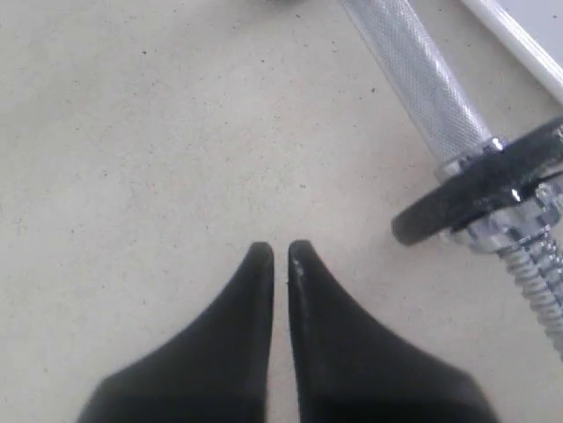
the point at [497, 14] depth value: 24 centimeters.
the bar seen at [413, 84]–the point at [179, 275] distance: 16 centimeters.
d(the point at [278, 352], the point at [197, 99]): 14 centimeters.
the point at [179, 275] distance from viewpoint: 23 centimeters.
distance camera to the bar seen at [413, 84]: 23 centimeters.
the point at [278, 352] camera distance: 22 centimeters.
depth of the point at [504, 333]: 22 centimeters.
